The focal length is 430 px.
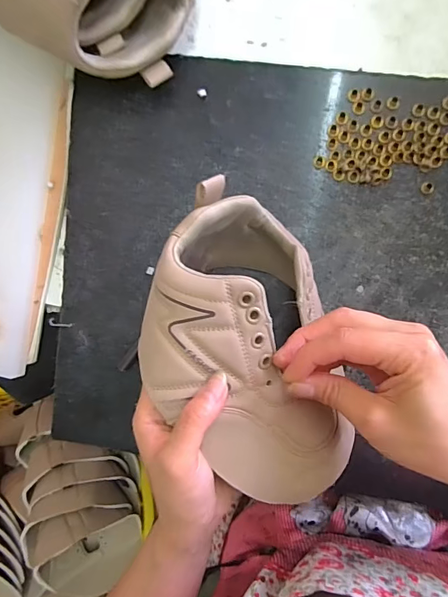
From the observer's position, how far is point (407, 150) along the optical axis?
348 mm

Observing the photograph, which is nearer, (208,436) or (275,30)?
(208,436)

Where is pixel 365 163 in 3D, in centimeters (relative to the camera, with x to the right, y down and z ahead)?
(11.4, -10.4, 35.2)

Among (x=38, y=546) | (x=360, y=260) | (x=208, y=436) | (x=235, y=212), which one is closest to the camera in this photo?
(x=208, y=436)

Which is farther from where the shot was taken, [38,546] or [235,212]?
[38,546]

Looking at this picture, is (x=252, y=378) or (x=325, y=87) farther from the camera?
(x=325, y=87)

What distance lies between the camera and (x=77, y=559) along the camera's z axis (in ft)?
2.32

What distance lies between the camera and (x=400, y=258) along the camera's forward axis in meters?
0.35

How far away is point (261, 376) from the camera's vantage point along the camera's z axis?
261mm

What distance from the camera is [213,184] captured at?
0.918ft

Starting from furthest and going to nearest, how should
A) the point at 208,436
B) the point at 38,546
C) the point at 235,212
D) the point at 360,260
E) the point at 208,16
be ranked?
the point at 38,546 → the point at 208,16 → the point at 360,260 → the point at 235,212 → the point at 208,436

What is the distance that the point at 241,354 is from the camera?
253mm

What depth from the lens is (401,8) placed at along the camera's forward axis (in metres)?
0.37

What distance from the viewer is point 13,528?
2.357ft

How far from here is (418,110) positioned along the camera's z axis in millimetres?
347

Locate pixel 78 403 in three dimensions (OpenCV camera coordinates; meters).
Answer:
(-0.136, 0.102, 0.398)

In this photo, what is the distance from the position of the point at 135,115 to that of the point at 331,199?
0.18 m

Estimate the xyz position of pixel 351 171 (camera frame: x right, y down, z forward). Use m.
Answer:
(0.103, -0.098, 0.355)

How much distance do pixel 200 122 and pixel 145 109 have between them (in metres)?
0.05

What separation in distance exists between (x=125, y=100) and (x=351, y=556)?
394 millimetres

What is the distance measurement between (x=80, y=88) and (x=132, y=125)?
0.174 ft

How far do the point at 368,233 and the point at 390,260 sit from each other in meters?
0.03

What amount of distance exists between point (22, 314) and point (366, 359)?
0.33m
